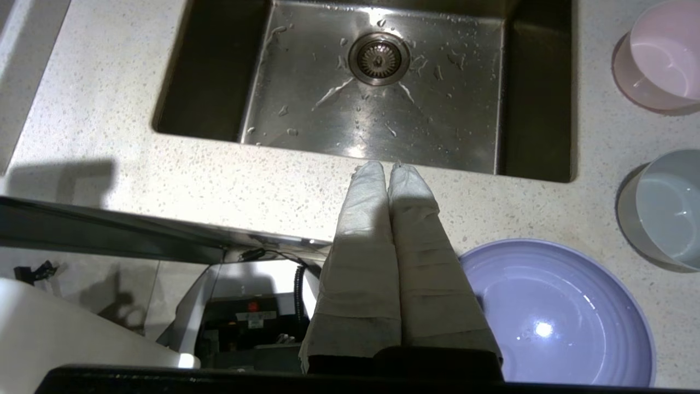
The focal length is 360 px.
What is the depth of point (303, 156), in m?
0.41
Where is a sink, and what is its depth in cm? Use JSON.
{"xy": [378, 82], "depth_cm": 68.9}
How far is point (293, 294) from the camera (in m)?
0.96
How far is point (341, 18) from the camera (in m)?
0.72
